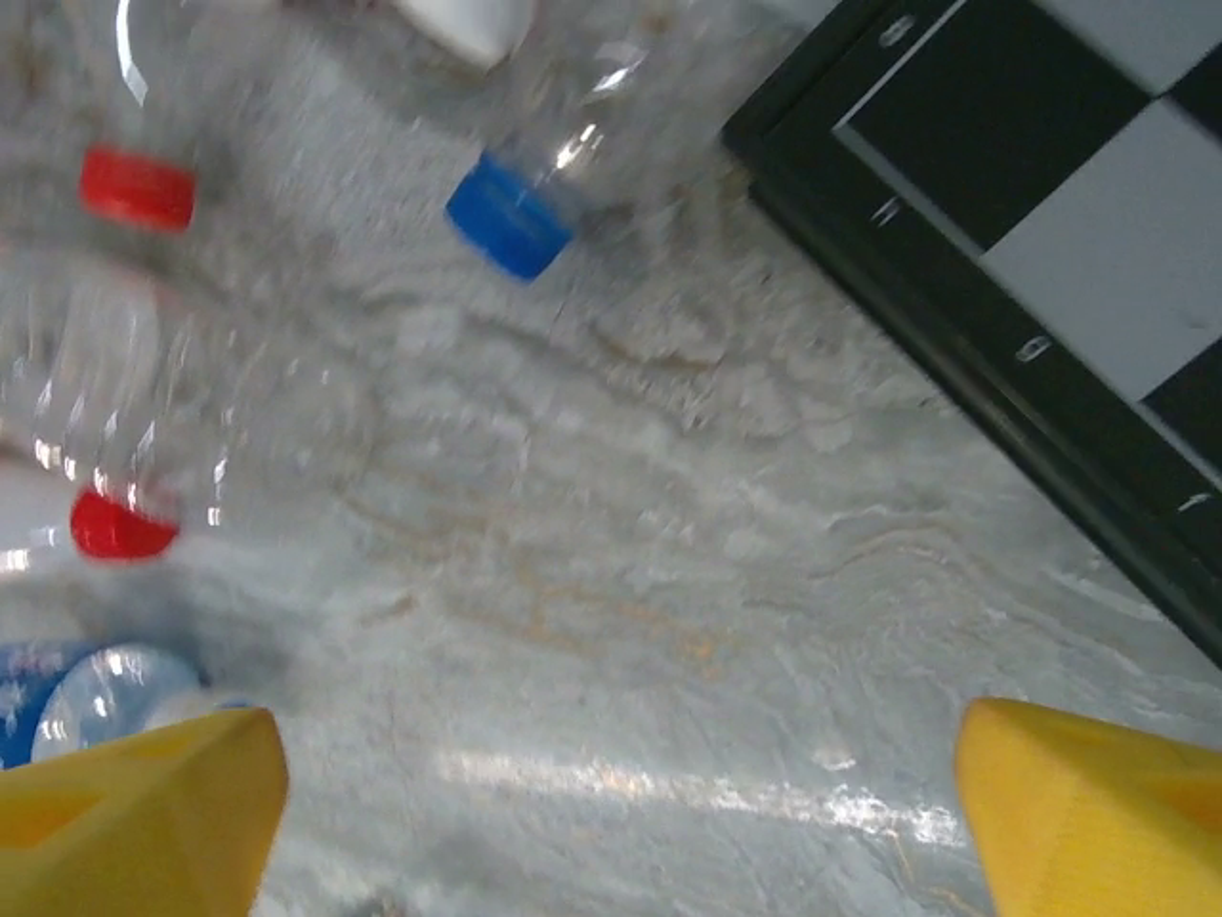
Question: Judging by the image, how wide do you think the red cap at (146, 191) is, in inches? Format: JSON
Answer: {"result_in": 0.8}

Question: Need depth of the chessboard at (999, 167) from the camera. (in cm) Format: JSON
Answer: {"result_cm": 14.4}

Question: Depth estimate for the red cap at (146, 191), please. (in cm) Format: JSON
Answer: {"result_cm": 22.2}

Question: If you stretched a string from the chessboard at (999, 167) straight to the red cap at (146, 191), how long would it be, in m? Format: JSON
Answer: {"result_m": 0.231}

